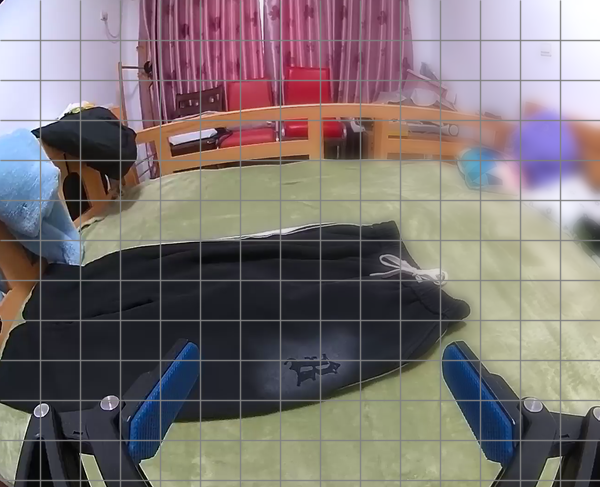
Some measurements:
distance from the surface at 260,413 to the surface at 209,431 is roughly 2.9 inches
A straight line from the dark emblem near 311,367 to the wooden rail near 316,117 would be 38.8 inches long.
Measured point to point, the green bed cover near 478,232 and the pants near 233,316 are 25.3 inches apart.
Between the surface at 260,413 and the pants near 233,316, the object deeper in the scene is the pants near 233,316.
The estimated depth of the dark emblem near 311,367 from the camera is 14.1 inches.
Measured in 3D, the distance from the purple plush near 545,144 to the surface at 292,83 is 71.8 inches.
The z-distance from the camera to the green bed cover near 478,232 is 25.9 inches.
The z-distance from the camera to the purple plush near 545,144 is 33.1 inches.
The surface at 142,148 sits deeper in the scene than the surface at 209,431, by 75.7 inches.
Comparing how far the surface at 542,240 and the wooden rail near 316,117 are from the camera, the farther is the wooden rail near 316,117.
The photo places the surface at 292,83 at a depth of 79.5 inches.
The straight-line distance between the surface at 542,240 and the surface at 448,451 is 28.0 inches.
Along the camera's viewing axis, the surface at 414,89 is 72.3 inches out.
